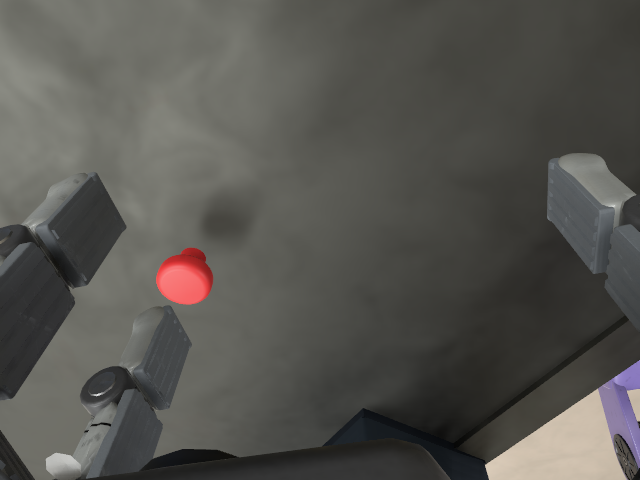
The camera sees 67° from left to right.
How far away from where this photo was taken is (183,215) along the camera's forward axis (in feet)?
0.943

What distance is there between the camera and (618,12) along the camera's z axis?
0.223 m

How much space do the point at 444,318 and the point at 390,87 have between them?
0.168 metres

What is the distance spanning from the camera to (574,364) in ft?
1.162

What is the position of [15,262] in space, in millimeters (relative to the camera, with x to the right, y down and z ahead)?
(-67, 5, 107)

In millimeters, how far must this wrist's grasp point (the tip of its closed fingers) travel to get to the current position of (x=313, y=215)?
134

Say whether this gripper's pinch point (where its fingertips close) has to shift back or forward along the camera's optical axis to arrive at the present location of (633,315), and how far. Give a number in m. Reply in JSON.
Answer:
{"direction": "back", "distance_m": 0.046}

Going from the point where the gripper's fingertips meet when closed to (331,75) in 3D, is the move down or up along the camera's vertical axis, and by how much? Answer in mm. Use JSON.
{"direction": "up", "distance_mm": 78}

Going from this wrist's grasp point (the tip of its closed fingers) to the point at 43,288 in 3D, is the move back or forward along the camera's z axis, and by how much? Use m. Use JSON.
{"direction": "back", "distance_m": 0.041}

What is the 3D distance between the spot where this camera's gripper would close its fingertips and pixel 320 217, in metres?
0.134

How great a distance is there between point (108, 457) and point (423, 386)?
29.2 centimetres

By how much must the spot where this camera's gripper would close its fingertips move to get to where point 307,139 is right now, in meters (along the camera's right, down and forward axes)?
(-0.012, -0.051, 0.105)

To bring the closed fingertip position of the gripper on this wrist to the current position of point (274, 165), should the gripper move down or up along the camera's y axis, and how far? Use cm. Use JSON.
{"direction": "up", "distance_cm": 3.8}

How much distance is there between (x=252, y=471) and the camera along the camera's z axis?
25 millimetres

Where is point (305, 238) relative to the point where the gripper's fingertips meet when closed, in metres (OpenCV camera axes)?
(-0.014, 0.002, 0.142)

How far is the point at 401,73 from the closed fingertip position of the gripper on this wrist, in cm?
12.1

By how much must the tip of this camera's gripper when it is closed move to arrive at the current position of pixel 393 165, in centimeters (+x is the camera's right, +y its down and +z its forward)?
(3.5, -3.8, 11.4)

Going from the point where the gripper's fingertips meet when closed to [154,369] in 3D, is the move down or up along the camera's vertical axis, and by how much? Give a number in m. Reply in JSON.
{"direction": "down", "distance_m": 0.044}

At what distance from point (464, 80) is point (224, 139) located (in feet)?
0.418

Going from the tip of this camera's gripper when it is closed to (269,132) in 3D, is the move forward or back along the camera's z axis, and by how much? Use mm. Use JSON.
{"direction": "forward", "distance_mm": 103}
